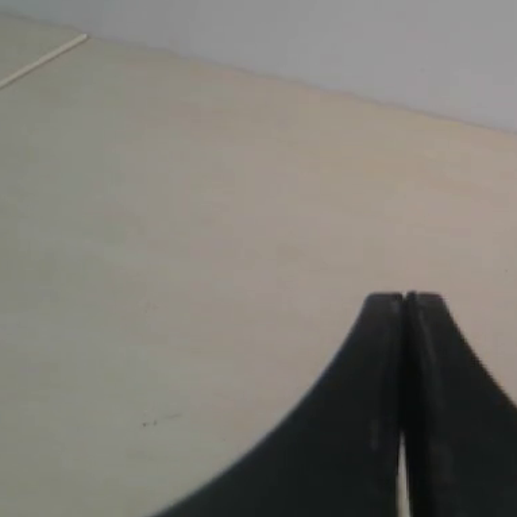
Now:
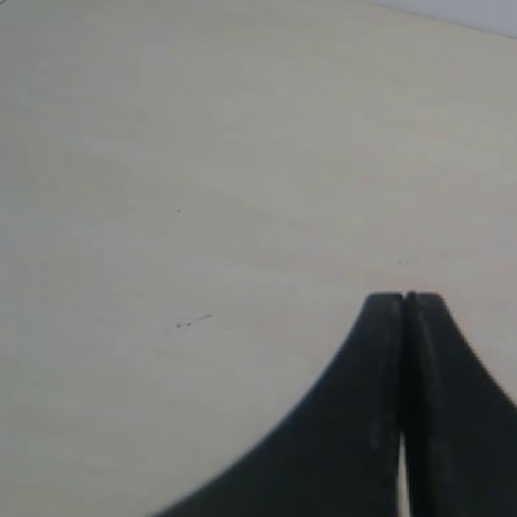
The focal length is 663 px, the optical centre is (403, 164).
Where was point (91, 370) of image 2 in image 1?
[54, 474]
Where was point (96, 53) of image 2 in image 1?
[71, 148]
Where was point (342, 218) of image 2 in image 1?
[311, 308]
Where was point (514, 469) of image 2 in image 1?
on the gripper
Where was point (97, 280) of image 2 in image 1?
[63, 379]
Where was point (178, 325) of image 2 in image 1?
[144, 425]
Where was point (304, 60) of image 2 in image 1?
[276, 151]
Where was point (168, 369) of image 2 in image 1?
[132, 471]
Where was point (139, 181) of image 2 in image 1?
[109, 276]
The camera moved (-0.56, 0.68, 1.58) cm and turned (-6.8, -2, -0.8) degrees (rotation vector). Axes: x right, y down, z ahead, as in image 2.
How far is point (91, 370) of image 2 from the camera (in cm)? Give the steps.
Same point in image 1: (54, 474)
Lens distortion: small
With the camera's turn undone = (54, 474) rotated by (6.8, 2, 0.8) degrees = (94, 374)
Parallax in y = 374 - 370 = 4 px, too small to triangulate
Depth by eye ~ 28.7 cm
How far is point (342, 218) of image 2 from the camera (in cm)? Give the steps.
Same point in image 1: (311, 308)
Lens distortion: small
With the camera's turn undone = (311, 308) rotated by (6.8, 2, 0.8) degrees = (335, 226)
Parallax in y = 226 - 218 = 8 px, too small to triangulate
Depth by eye ~ 39.9 cm
